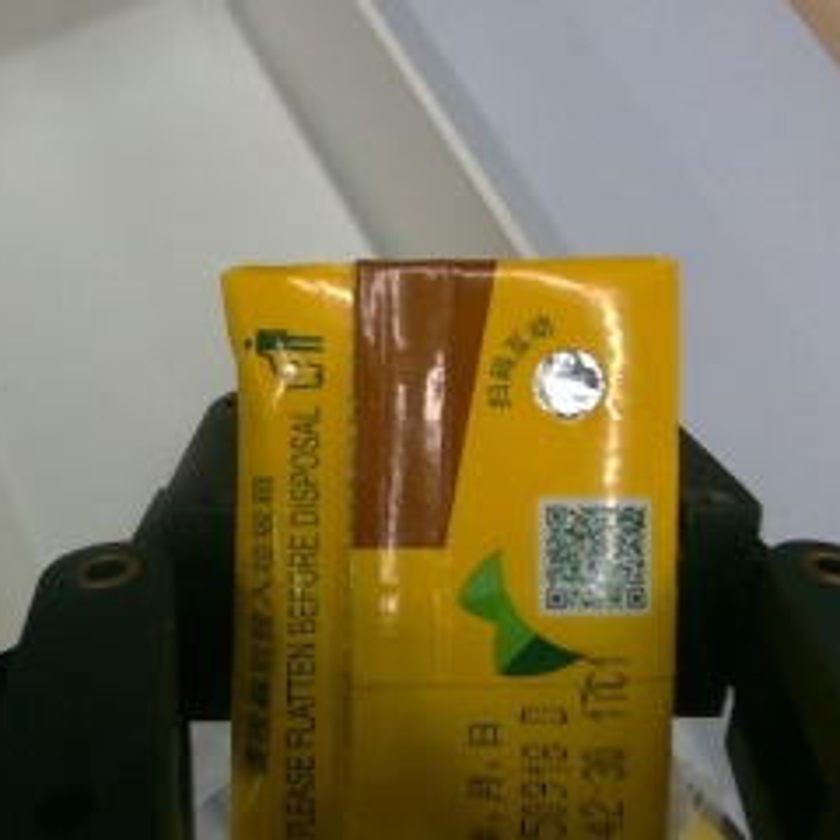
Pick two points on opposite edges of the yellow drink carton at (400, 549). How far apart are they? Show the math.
True size ~ 4.3 cm
Endpoints: (236, 549), (677, 549)
Apparent size = 677 - 236 = 441 px
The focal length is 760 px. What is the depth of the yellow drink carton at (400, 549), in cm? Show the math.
Distance = focal length * true size / apparent size = 760 * 4.3 / 441 = 7.4 cm
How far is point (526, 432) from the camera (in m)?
0.073
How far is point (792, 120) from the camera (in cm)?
34.5
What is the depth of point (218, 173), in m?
0.324
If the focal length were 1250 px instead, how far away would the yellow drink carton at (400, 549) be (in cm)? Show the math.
Distance = focal length * true size / apparent size = 1250 * 4.3 / 441 = 12.2 cm
